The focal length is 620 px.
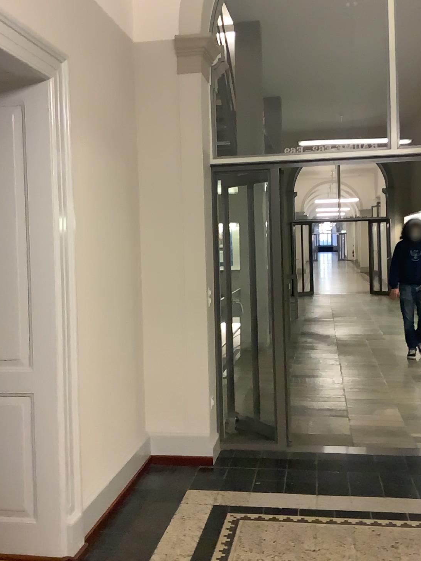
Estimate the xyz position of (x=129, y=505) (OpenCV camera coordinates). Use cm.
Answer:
(-48, 133, 375)

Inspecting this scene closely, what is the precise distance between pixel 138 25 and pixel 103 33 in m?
0.70

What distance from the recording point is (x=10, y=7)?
249cm

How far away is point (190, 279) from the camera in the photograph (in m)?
4.34

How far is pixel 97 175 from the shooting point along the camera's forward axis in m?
3.55

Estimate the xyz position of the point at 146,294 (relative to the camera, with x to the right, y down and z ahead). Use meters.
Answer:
(-0.46, 0.10, 4.45)

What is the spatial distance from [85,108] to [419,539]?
287 centimetres

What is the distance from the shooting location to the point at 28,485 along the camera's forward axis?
307 cm

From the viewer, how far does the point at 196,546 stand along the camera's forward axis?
3.21 m

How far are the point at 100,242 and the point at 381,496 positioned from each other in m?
2.24

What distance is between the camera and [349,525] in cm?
339

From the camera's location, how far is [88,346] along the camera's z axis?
3.40 meters

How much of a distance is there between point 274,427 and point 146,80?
9.02ft

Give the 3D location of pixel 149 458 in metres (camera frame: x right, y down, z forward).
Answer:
(-0.43, 1.27, 4.49)

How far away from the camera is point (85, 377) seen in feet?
11.0

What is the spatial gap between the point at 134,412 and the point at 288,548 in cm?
159

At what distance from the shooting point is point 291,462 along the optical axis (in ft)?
14.3
